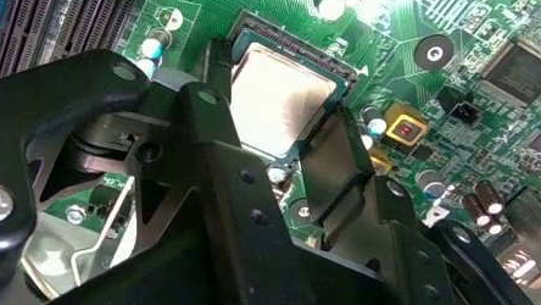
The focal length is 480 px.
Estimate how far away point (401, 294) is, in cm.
8.4
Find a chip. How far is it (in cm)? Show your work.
Location: (523, 71)
Endpoints: (506, 95), (538, 50)
Span in the image = √((538 - 506)² + (95 - 50)²) = 55 px
Real span ≈ 1.7 cm
Distance = focal length × real span / span in the image = 480 × 1.7 / 55 = 14.8 cm
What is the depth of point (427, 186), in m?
0.175
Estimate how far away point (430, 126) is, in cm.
16.5
